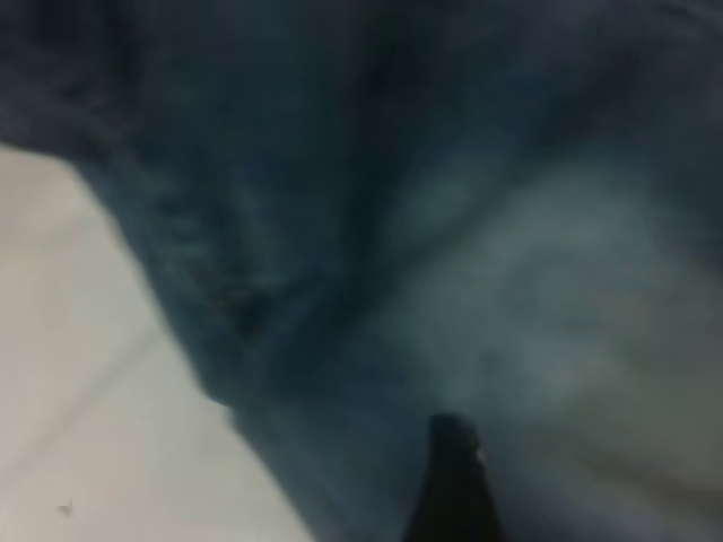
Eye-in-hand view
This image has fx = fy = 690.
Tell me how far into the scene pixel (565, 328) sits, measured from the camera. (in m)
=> Pixel (565, 328) sits about 0.24m away.
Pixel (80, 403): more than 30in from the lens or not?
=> No
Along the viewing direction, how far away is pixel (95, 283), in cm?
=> Around 29cm.
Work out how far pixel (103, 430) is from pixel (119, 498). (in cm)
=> My estimate is 3cm.
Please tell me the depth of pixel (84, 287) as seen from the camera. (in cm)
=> 29cm, roughly.
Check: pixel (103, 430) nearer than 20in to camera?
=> Yes
